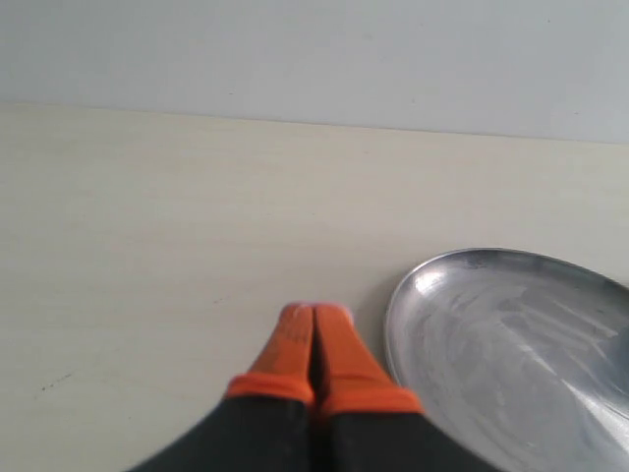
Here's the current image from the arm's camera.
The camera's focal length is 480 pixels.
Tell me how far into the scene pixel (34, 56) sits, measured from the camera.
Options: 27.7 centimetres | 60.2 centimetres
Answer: 60.2 centimetres
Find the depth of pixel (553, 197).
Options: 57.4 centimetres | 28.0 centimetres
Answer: 57.4 centimetres
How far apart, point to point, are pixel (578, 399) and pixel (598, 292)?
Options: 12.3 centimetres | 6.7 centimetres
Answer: 12.3 centimetres
